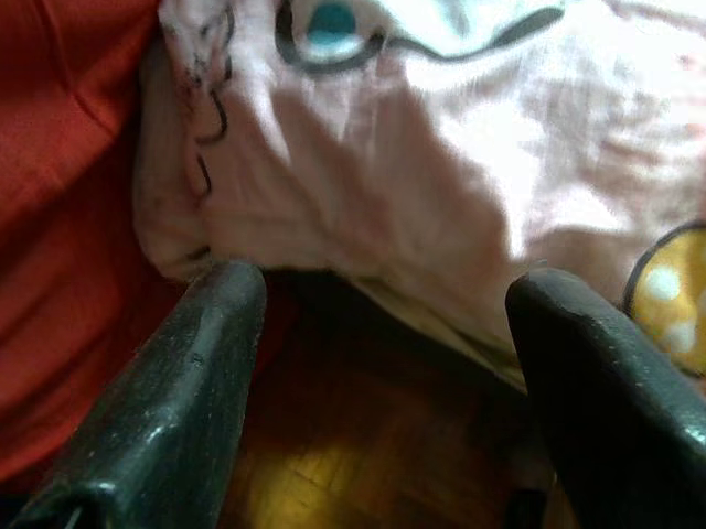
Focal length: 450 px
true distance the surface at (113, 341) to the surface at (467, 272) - 323 millimeters
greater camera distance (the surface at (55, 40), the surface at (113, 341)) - the surface at (113, 341)
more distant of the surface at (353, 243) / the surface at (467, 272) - the surface at (353, 243)
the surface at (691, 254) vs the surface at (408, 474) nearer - the surface at (691, 254)
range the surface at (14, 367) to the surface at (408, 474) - 418 millimeters
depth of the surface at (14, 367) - 308 millimeters
